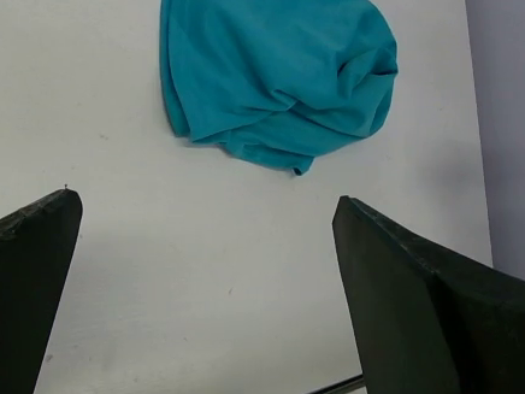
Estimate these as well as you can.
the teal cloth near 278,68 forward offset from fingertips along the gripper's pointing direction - 24.2 cm
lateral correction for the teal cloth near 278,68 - Right
